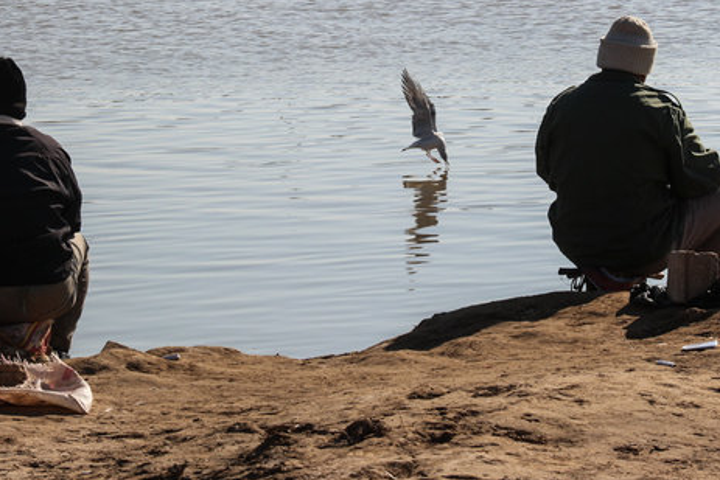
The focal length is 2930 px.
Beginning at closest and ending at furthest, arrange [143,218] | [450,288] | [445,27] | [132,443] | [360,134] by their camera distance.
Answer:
1. [132,443]
2. [450,288]
3. [143,218]
4. [360,134]
5. [445,27]

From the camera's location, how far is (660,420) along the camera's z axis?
794 cm

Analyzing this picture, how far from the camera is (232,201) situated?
18.8 m

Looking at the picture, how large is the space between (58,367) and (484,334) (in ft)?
7.74

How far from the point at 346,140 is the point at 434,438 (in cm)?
1526

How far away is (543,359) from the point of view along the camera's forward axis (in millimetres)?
10409

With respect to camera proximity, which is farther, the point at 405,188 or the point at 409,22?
the point at 409,22

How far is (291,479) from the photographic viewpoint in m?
7.47

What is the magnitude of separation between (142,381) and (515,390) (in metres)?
2.19

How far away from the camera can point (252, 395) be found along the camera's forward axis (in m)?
10.1

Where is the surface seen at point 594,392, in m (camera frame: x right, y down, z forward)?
(0.67, 0.44, 8.44)

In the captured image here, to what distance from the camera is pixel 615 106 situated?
12.1 m

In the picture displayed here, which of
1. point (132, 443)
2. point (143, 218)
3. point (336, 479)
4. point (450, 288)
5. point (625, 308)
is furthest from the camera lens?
point (143, 218)

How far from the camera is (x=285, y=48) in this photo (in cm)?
3240

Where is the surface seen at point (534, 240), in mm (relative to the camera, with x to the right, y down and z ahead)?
(986, 0, 16626)

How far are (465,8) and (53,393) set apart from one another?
27666 mm

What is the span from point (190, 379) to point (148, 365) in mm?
292

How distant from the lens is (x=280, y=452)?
7927 mm

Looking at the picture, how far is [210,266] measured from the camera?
51.4 ft

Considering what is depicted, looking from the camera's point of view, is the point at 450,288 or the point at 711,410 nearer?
the point at 711,410

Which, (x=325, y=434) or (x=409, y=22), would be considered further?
(x=409, y=22)

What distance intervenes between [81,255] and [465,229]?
6.81m

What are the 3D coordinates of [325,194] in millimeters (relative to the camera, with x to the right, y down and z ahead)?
(-223, -294, 19092)
